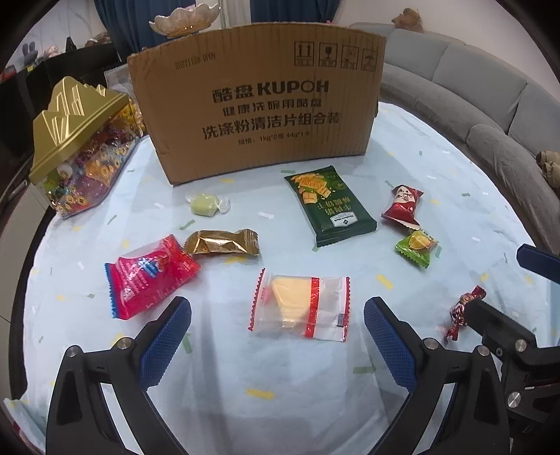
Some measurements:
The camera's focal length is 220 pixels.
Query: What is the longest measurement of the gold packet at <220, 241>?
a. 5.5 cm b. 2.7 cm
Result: a.
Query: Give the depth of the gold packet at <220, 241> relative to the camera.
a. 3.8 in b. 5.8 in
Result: b.
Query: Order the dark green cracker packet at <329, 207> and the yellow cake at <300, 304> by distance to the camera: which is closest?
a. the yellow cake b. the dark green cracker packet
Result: a.
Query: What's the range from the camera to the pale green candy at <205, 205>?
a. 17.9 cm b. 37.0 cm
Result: a.
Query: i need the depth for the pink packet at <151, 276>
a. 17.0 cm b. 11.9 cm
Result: b.
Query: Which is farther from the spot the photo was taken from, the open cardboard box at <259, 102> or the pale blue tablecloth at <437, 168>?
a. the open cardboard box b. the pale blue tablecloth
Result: b.
